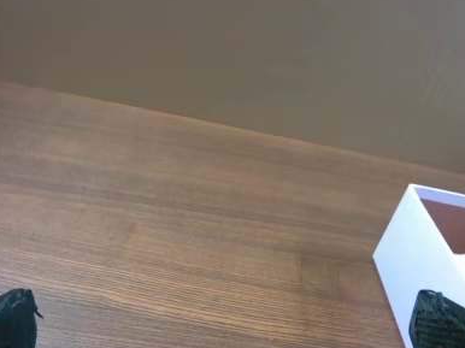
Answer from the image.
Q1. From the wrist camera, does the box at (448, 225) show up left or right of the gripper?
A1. right

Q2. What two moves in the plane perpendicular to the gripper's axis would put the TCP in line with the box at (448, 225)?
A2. right: 21.5 cm, then down: 14.1 cm

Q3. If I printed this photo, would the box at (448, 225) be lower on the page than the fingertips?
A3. no

